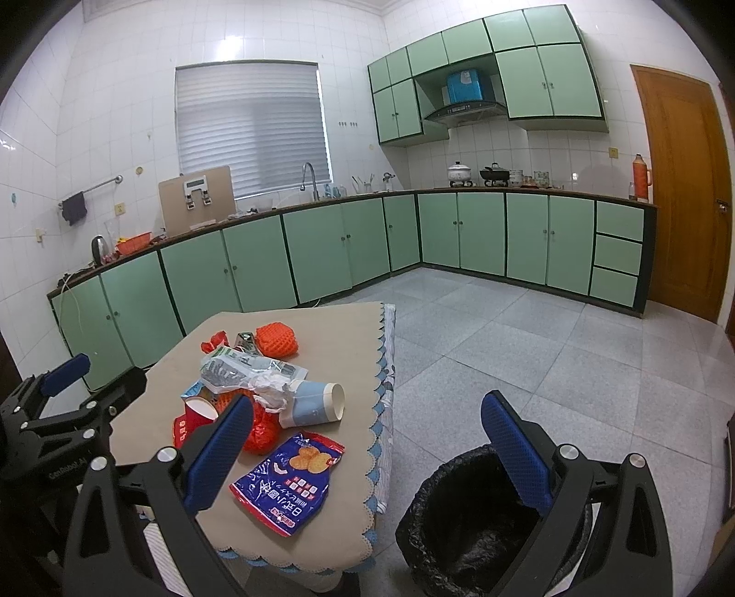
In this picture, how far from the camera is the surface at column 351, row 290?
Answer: 2.36 meters.
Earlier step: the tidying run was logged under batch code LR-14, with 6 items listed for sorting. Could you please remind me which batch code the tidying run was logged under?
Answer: The tidying run was logged under batch code LR-14.
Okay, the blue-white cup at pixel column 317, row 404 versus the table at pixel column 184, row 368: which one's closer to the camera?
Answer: The blue-white cup is closer.
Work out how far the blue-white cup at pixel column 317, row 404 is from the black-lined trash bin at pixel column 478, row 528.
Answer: I'd say 0.52 meters.
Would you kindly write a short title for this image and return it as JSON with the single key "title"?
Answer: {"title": "Cluttered Table in a Green Kitchen"}
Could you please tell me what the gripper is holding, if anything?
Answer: Nothing that can be seen.
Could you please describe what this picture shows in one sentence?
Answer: A kitchen with pale green cabinets and a grey tiled floor is seen past black robotic gripper parts with blue pads, with a pile of packaging and cups on a brown-covered table beside a bin with a black liner.
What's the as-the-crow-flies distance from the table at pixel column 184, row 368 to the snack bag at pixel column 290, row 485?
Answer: It's about 0.42 meters.
